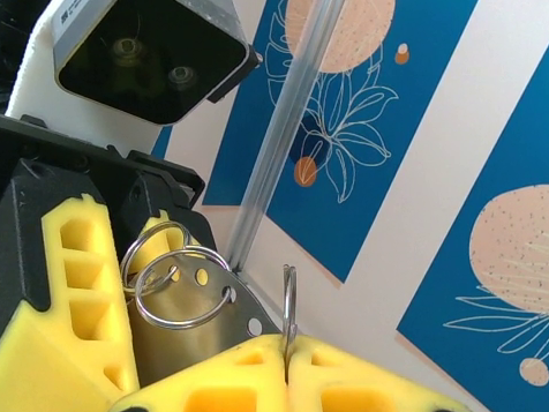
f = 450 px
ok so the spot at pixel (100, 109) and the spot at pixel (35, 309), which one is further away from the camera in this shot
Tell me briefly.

The spot at pixel (100, 109) is the more distant one.

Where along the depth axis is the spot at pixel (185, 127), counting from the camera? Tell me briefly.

31.4 inches.

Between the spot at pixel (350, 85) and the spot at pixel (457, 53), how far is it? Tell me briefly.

My estimate is 7.9 inches.

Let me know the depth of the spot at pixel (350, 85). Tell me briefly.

32.0 inches from the camera.

